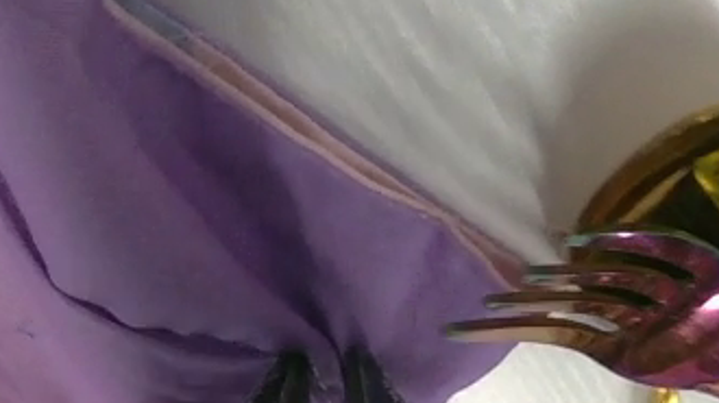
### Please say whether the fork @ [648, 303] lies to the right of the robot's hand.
yes

